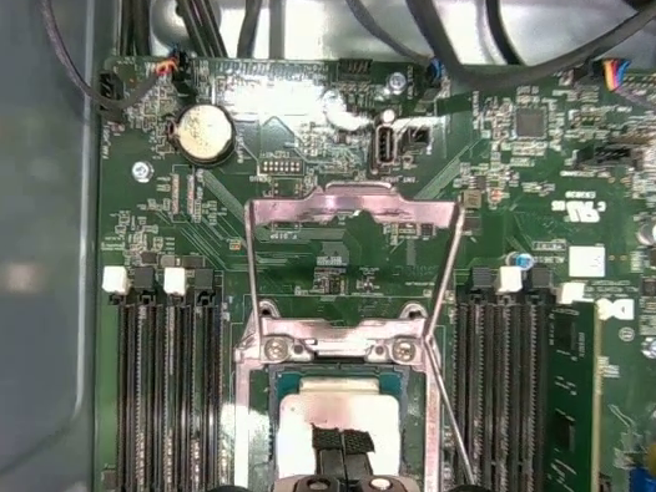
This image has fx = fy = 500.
est. distance the socket at pixel 279,379 to the spot at pixel 210,106: 4.1 inches
true distance the spot at pixel 105,380 to the spot at pixel 151,331: 1.0 inches
the cpu range from camera: 7.0 inches
the spot at pixel 534,344 ↔ the spot at pixel 646,242 distance: 2.4 inches
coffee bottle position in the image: not in this picture
